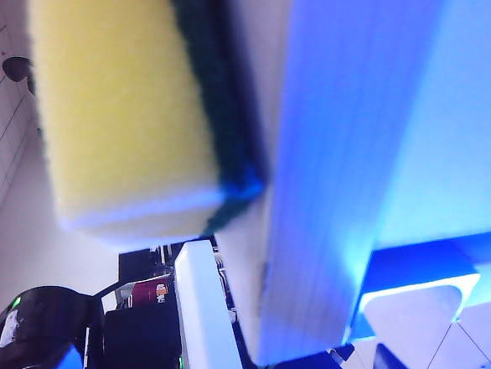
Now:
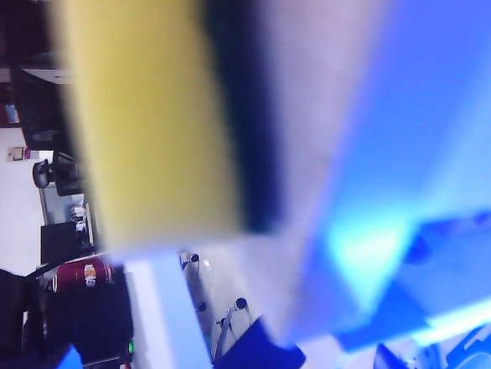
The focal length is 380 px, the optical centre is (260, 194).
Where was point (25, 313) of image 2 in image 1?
[87, 328]
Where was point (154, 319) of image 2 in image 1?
[195, 336]
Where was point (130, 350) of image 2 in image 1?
[180, 367]
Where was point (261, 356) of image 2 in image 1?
out of view
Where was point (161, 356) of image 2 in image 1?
out of view
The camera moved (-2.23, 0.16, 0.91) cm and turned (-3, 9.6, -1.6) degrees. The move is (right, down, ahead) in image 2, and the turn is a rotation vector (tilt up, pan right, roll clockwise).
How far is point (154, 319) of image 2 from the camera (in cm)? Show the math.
Same point in image 1: (195, 336)
Lens distortion: small
With the camera's turn undone = (195, 336) rotated by (3, -9.6, 1.6) degrees = (125, 317)
Parallax in x = 125 - 154 = -29 px
Pixels from centre = 125 - 260 = -135 px
Depth = (focal length × move right - pixels from centre × move ahead) / parallax = (380 × (-2.23) - (-135) × 0.91) / (-29) = (-847.4 - (-122.85)) / (-29) = -724.55 / (-29) = 25.0 cm
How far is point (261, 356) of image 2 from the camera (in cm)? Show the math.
Same point in image 1: out of view, so can't triangulate
Depth by eye ≈ 31.6 cm
